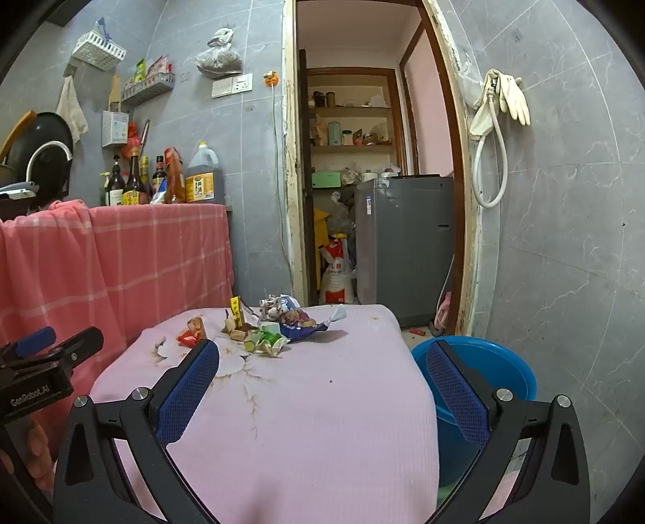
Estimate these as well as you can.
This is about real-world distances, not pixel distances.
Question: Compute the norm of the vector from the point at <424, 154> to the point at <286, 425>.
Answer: 6.3 feet.

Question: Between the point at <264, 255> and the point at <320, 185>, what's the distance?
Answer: 3.9 feet.

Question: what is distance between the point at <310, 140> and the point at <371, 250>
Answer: 4.0 feet.

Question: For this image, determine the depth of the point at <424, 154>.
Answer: 5.3 feet.

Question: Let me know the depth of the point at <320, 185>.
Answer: 6.2 feet.

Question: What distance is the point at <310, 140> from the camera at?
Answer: 6.3 feet.

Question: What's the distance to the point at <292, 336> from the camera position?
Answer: 1.1 feet.

